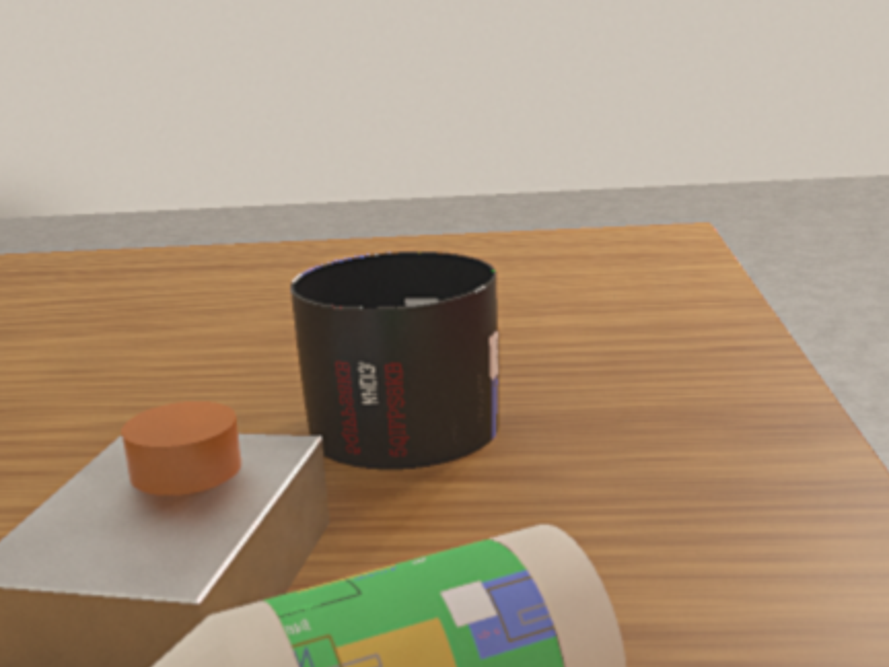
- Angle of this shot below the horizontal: 19°
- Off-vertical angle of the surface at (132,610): 0°
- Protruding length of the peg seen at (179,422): 1.6 cm
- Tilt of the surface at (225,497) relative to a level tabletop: 0°
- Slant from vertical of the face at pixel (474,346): 1°
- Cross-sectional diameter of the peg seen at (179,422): 3.6 cm
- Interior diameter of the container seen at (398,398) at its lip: 7.8 cm
